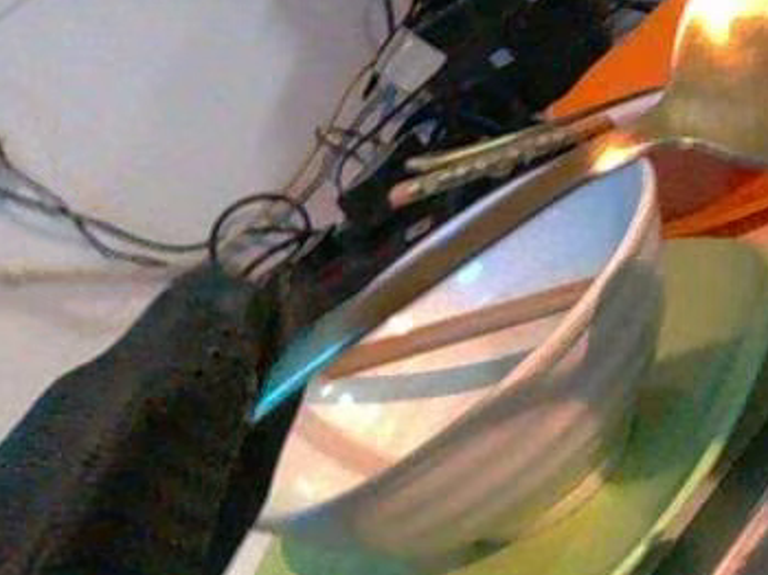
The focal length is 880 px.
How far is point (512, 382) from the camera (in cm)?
20.2
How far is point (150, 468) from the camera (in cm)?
6.9
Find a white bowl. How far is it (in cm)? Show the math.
Location: (435, 455)
Opposite edges: (310, 538), (659, 283)
Apparent span = sqrt((659 - 310)^2 + (538 - 283)^2) = 432 px
True span ≈ 11.1 cm
Distance = focal length * true span / apparent span = 880 * 11.1 / 432 = 22.6 cm
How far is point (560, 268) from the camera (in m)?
0.29
